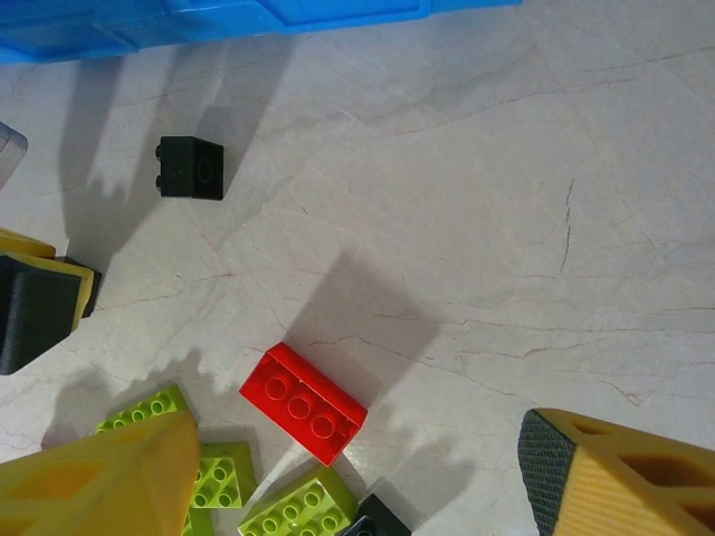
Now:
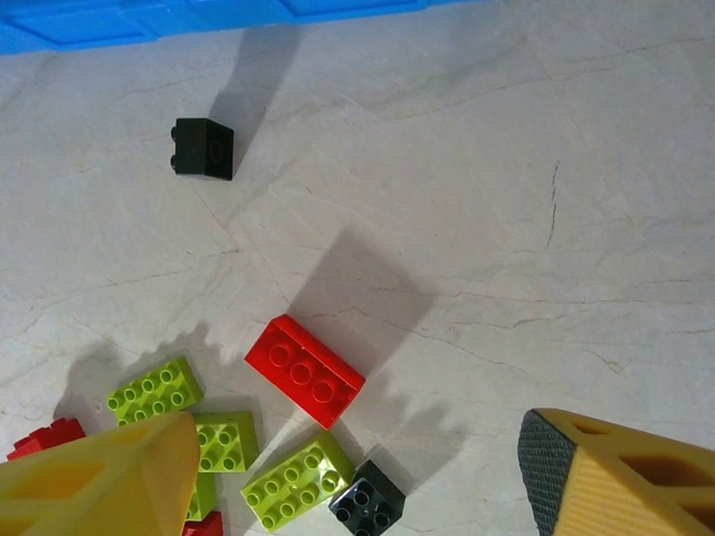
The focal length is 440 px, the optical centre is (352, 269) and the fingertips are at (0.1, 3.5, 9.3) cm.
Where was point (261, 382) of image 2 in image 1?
[258, 415]
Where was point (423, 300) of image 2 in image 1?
[428, 328]
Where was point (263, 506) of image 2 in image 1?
out of view
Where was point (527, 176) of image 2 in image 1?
[539, 196]
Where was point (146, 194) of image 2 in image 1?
[132, 215]
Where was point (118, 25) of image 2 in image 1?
[96, 36]
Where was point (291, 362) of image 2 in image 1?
[288, 395]
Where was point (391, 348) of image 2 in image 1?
[395, 378]
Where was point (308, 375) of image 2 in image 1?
[307, 409]
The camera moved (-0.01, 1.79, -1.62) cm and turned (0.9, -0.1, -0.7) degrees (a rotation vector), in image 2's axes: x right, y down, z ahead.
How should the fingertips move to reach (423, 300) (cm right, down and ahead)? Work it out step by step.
In image 1: (428, 328)
Lens distortion: small
With the camera's turn undone = (428, 328) rotated by (-0.9, 0.1, 0.7) degrees = (428, 336)
Parallax in y = 336 - 300 = 36 px
Pixels from centre = 336 - 269 = 67 px
Depth = (focal length * move down - pixels from centre * move ahead) / parallax = (440 * 1.79 - 67 * (-1.62)) / 36 = (787.6 - (-108.54)) / 36 = 896.14 / 36 = 24.9 cm
Right of the camera = (x - centre x) * depth / focal length = (423 - 352) * 24.9 / 440 = 4.0 cm
Down from the camera = (y - centre y) * depth / focal length = (300 - 269) * 24.9 / 440 = 1.8 cm
Offset = (right, down, depth) - fingertips = (4.0, 1.8, 24.9) - (0.1, 3.5, 9.3) = (3.9, -1.7, 15.6) cm
Between the fingers? no
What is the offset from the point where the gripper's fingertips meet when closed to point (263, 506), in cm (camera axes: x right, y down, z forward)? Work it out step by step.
In image 1: out of view, so can't triangulate
Estimated depth: about 26.6 cm
Right of the camera: about -5.4 cm
Down from the camera: about 14.5 cm
Offset = (right, down, depth) - fingertips = (-5.4, 14.5, 26.6) - (0.1, 3.5, 9.3) = (-5.5, 11.0, 17.3) cm
Between the fingers? no
